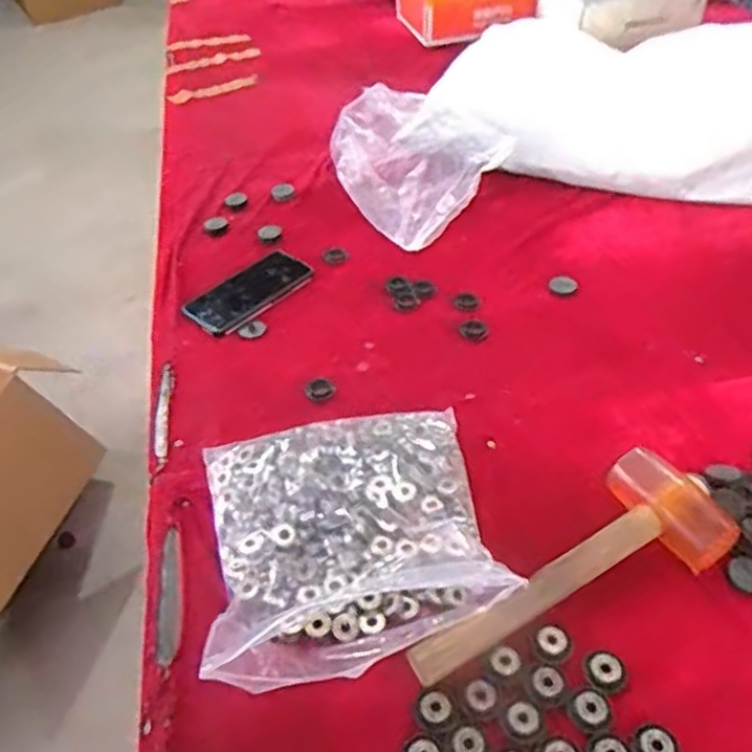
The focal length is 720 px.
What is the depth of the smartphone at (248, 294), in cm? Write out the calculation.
Edges: (197, 325), (302, 262)
Physical size across the line of sight ≈ 15.7 cm
Size in the image = √((302 - 197)² + (325 - 262)²) = 122 px
Distance from the camera = focal length · physical size / size in the image = 720 · 15.7 / 122 = 92.7 cm
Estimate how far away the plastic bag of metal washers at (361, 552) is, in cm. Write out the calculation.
Edges: (223, 579), (525, 579)
Physical size across the line of sight ≈ 26.1 cm
Size in the image = 525 - 223 = 302 px
Distance from the camera = focal length · physical size / size in the image = 720 · 26.1 / 302 = 62.2 cm
